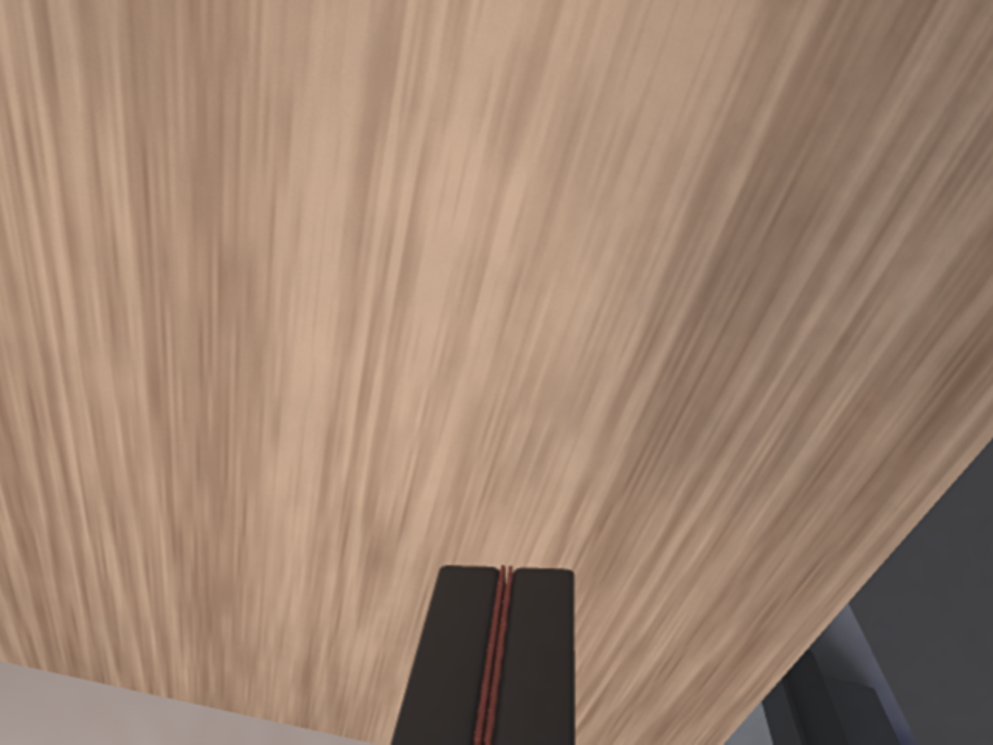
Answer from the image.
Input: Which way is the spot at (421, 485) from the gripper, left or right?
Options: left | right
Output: left
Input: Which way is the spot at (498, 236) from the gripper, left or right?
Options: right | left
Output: left
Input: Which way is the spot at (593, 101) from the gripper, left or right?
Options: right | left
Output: right
